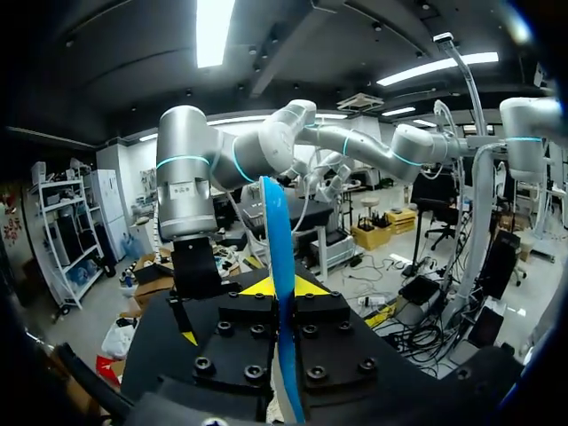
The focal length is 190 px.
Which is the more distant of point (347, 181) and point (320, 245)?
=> Point (347, 181).
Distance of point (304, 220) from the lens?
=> 4.7 feet.
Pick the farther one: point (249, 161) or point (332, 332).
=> Point (249, 161).
